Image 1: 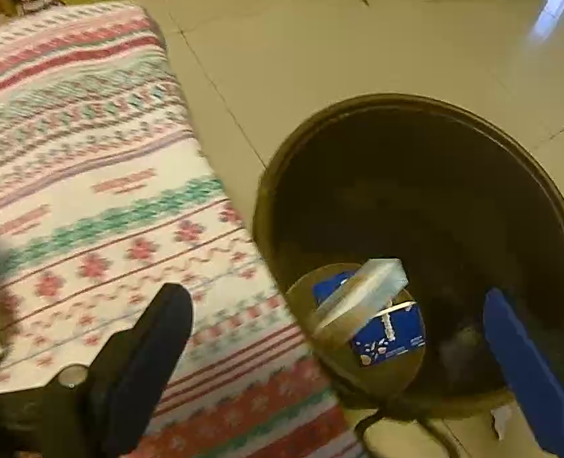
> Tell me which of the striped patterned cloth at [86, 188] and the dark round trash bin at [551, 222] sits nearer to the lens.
The striped patterned cloth.
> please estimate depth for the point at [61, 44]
28.9 cm.
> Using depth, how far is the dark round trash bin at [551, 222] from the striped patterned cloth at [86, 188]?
34.9 cm.
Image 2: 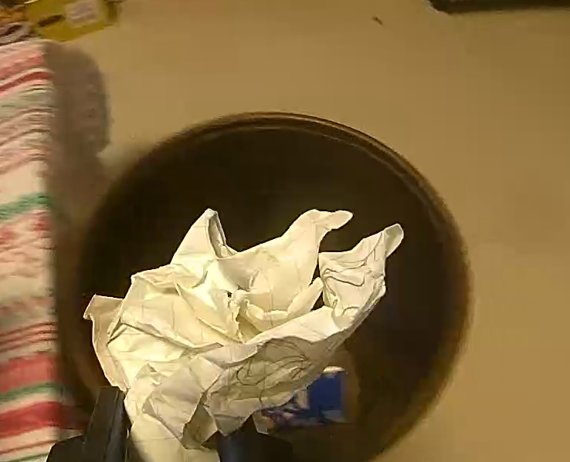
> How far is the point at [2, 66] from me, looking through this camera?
38.0 cm.
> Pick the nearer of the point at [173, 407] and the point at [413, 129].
The point at [173, 407].
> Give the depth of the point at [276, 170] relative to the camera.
37.9 cm.
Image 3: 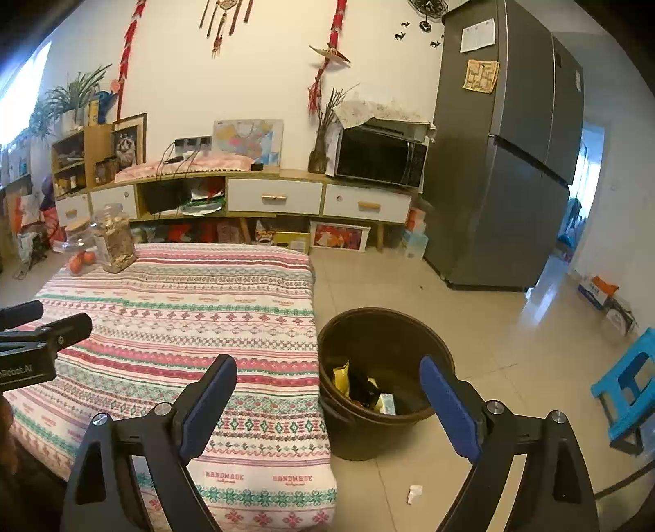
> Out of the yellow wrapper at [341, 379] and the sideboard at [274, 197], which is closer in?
The yellow wrapper.
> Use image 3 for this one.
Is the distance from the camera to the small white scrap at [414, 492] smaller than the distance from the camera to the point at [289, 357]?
No.
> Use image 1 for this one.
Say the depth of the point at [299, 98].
72.1 cm.
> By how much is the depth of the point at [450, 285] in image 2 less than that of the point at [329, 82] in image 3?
78.8 cm.
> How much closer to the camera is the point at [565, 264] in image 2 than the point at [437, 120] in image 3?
57.1 cm.
